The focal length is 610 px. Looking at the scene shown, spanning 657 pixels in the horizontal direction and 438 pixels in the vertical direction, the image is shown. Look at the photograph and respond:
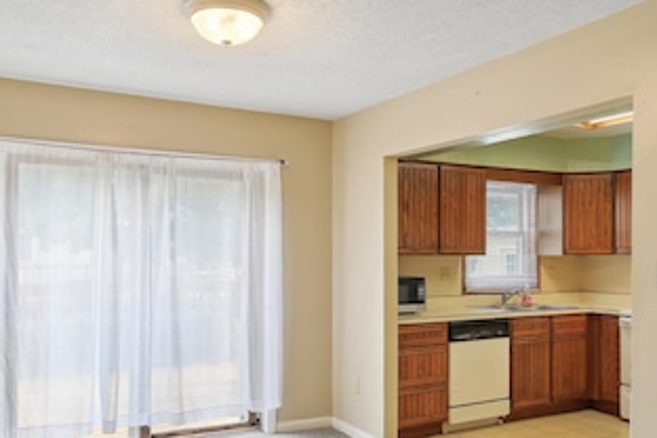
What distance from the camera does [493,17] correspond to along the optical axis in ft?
9.73

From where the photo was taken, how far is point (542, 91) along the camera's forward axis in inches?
127

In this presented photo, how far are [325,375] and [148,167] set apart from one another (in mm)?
2134

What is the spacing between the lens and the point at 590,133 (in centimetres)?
612

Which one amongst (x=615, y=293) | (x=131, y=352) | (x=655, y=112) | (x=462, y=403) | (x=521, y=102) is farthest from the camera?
(x=615, y=293)

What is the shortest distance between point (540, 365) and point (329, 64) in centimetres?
324

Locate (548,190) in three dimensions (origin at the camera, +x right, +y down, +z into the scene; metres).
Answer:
(2.15, -0.25, 6.09)

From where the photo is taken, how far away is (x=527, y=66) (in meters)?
3.34

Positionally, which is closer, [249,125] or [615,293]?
[249,125]

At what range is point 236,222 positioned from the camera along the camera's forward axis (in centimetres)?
453

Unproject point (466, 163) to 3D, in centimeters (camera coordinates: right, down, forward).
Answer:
(123, -48, 559)

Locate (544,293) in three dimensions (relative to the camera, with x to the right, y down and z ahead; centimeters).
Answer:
(218, 78, 616)

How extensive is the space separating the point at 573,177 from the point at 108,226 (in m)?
4.31

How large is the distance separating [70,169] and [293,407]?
7.93ft

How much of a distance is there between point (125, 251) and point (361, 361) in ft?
6.25

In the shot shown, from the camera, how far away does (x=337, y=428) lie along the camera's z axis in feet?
15.5

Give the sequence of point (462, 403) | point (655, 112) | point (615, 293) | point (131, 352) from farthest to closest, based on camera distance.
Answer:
point (615, 293) → point (462, 403) → point (131, 352) → point (655, 112)

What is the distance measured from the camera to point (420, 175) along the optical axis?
16.8ft

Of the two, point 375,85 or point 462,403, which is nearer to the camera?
point 375,85

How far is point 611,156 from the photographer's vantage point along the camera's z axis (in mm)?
6306

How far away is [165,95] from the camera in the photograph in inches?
169

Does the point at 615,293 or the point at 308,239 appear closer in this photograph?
the point at 308,239

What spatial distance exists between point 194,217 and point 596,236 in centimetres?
377
